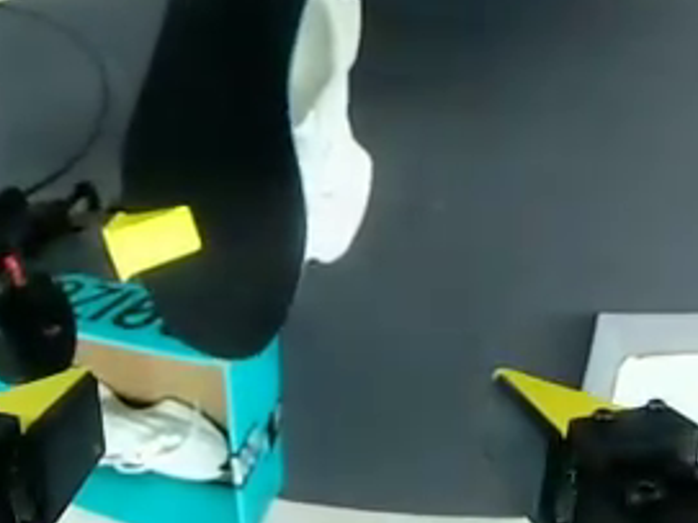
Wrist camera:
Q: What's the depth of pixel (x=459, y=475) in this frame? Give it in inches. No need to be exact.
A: 27 in.
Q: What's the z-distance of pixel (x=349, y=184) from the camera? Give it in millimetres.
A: Estimated at 552 mm.
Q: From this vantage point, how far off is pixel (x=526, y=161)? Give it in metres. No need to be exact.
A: Maybe 0.55 m.
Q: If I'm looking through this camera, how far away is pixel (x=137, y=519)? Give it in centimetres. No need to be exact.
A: 61 cm from the camera.
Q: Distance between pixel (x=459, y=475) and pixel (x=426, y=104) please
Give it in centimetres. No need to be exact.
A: approx 47 cm
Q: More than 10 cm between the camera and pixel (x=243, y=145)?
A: yes
